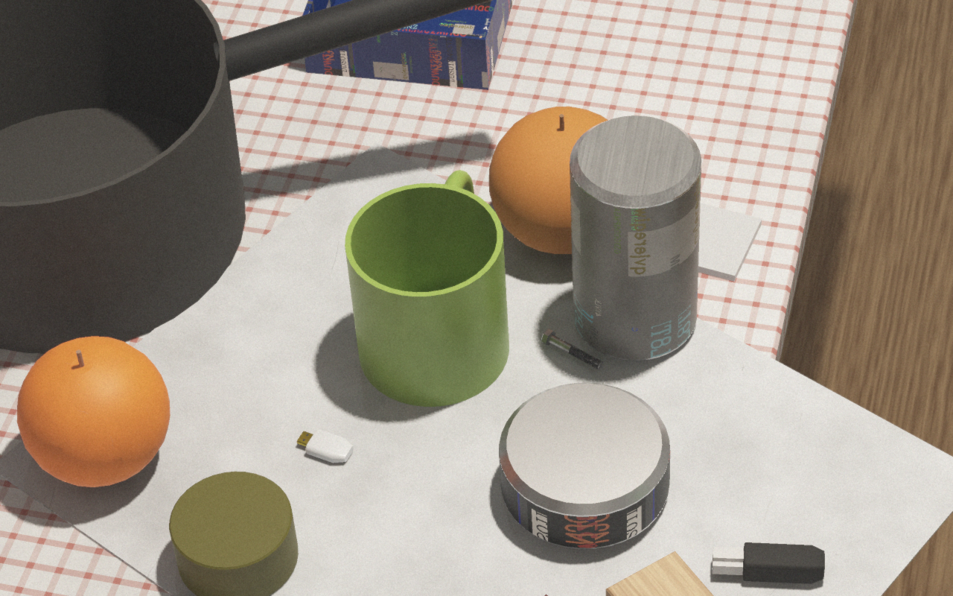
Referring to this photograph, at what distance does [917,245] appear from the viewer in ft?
7.755

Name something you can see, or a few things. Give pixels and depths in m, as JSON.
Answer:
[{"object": "can", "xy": [584, 465], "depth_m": 1.162}]

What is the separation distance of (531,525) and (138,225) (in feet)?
0.849

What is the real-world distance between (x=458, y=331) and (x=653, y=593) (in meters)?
0.180

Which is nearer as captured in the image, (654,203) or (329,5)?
(654,203)

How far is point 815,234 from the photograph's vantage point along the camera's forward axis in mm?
2381

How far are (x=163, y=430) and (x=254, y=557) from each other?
95mm

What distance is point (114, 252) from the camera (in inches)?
48.51

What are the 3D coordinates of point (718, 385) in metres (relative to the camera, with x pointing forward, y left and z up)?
(1.240, -0.126, -0.046)

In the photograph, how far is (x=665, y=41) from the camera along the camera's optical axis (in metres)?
1.429

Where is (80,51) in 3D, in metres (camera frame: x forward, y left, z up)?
(1.374, 0.230, 0.143)

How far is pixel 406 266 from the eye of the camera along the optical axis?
1.270 metres

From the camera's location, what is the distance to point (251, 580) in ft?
3.759

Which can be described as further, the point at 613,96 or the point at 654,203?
the point at 613,96

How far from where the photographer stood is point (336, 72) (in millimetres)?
1420

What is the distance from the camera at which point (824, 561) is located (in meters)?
1.144

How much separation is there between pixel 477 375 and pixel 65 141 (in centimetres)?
31.4

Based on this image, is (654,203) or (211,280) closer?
(654,203)
